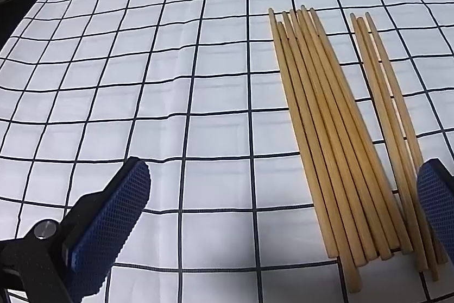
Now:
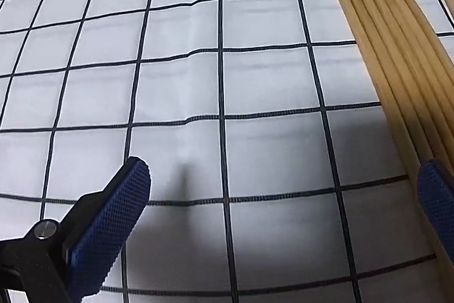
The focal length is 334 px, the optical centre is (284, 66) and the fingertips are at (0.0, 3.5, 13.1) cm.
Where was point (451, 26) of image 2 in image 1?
[356, 58]
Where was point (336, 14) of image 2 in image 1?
[270, 54]
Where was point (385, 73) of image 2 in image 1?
[294, 91]
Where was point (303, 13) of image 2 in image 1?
[248, 53]
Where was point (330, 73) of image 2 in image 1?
[261, 90]
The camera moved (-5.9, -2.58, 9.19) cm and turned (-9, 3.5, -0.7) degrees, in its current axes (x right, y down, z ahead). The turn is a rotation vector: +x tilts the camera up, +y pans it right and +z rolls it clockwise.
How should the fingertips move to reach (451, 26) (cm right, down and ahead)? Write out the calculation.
Match in image 1: (356, 58)
Lens distortion: too large to triangulate
Depth by eye ≈ 18.9 cm
Right of the camera ≈ 10.4 cm
Down from the camera ≈ -2.5 cm
Offset = (right, down, depth) - fingertips = (10.4, -2.5, 18.9) - (0.0, 3.5, 13.1) = (10.4, -6.0, 5.8) cm
Between the fingers? no
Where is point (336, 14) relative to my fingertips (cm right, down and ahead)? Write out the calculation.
Match in image 1: (270, 54)
Lens distortion: small
Corrected for the turn = (270, 54) rotated by (9, -3.5, 0.7) degrees = (249, 0)
Parallax in x = 249 - 336 = -87 px
Pixels from centre = 249 - 284 = -35 px
Depth = (focal length · move right - pixels from centre · move ahead) / parallax = (334 · (-5.9) - (-35) · 9.19) / (-87) = (-1970.6 - (-321.65)) / (-87) = -1648.95 / (-87) = 19.0 cm
Right of the camera = (x - centre x) · depth / focal length = (336 - 284) · 19.0 / 334 = 3.0 cm
Down from the camera = (y - centre y) · depth / focal length = (14 - 66) · 19.0 / 334 = -3.0 cm
Offset = (right, down, depth) - fingertips = (3.0, -3.0, 19.0) - (0.0, 3.5, 13.1) = (3.0, -6.5, 5.9) cm
Between the fingers? no
